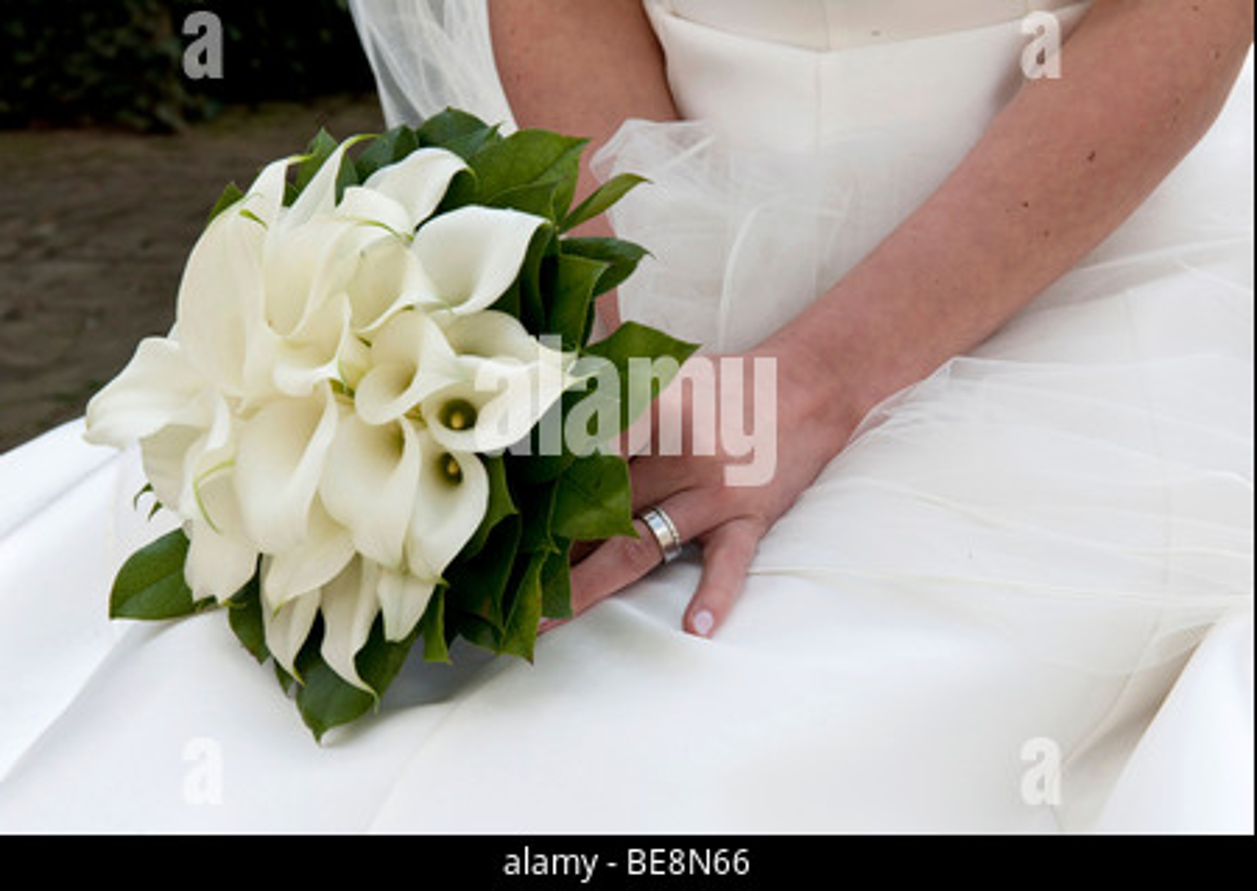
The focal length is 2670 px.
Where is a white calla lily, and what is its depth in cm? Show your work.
Position in the image: (224, 300)
Edge pixels: (219, 389), (233, 208)
Apparent size = √((233 − 219)² + (389 − 208)²) = 182 px
Actual size ≈ 8.4 cm
Depth = focal length × actual size ÷ apparent size = 2670 × 8.4 ÷ 182 = 123.2 cm
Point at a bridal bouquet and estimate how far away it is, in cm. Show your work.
Position in the image: (384, 409)
Edge pixels: (250, 649), (540, 135)
Apparent size = √((540 − 250)² + (649 − 135)²) = 590 px
Actual size ≈ 27.1 cm
Depth = focal length × actual size ÷ apparent size = 2670 × 27.1 ÷ 590 = 122.6 cm
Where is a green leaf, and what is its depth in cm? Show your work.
Position in the image: (339, 694)
Edge pixels: (300, 710), (417, 635)
Apparent size = √((417 − 300)² + (710 − 635)²) = 139 px
Actual size ≈ 6.5 cm
Depth = focal length × actual size ÷ apparent size = 2670 × 6.5 ÷ 139 = 124.9 cm
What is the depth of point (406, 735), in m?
1.239
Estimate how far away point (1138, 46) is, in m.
1.489
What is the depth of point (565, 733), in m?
1.230
